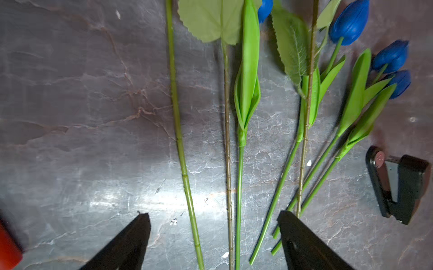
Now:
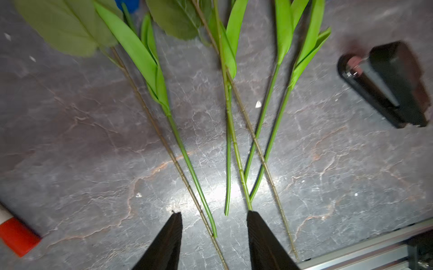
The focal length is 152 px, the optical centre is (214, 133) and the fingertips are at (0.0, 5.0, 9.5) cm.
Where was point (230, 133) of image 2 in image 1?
[282, 182]
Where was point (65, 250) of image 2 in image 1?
out of view
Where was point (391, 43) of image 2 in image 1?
[422, 160]
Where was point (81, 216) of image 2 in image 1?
[94, 233]
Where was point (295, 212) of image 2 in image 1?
out of view
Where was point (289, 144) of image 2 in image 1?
[317, 207]
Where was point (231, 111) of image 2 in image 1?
[291, 161]
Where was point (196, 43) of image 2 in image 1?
[285, 85]
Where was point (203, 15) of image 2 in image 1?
[313, 68]
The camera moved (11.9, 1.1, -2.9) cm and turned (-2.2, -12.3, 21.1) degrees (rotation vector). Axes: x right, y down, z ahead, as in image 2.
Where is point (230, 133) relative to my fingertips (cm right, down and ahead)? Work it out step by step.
Match in image 1: (282, 182)
Lens distortion: small
Without the rotation = (282, 182) rotated by (2.2, 12.3, -21.1) degrees = (339, 144)
Parallax in x = 339 - 230 = 109 px
Pixels from centre = 339 - 214 = 125 px
Depth = (focal length · move right - pixels from centre · move ahead) / parallax = (152 · 11.9 - 125 · (-2.9)) / 109 = (1808.8 - (-362.5)) / 109 = 2171.3 / 109 = 19.9 cm
Right of the camera = (x - centre x) · depth / focal length = (230 - 214) · 19.9 / 152 = 2.1 cm
Down from the camera = (y - centre y) · depth / focal length = (133 - 133) · 19.9 / 152 = 0.0 cm
From the fingertips = (right, down, depth) - fingertips = (2.1, 0.0, 19.9) - (0.0, 5.0, 9.5) = (2.1, -5.0, 10.4) cm
Between the fingers? no
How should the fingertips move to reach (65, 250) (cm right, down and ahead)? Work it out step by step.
Match in image 1: out of view, so can't triangulate
Depth by eye ≈ 18.0 cm
Right of the camera ≈ -17.8 cm
Down from the camera ≈ 13.1 cm
From the fingertips = (right, down, depth) - fingertips = (-17.8, 13.1, 18.0) - (0.0, 5.0, 9.5) = (-17.8, 8.1, 8.5) cm
Between the fingers? no
